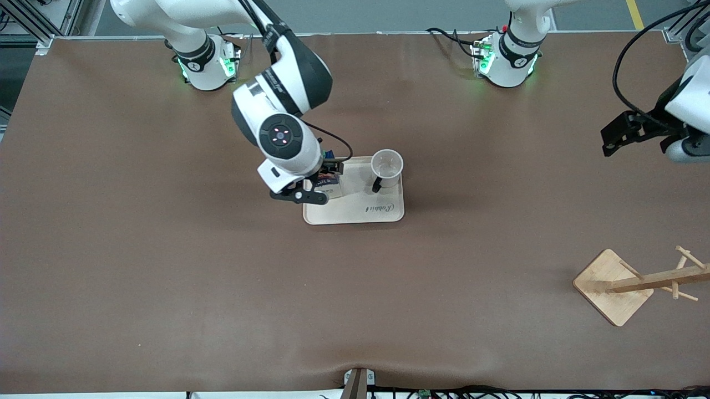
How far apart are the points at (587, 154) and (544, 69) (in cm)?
34.1
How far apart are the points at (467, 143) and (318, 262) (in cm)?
61.2
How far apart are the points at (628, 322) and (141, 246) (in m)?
1.39
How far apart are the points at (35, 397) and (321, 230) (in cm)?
86.9
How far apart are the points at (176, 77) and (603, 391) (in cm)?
160.7
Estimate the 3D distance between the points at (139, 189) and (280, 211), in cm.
46.3
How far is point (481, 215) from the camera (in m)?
1.10
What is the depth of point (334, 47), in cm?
132.8
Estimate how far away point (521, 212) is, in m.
1.11
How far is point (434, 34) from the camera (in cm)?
135.1
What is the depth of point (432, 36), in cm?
134.5
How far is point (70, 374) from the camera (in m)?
0.97
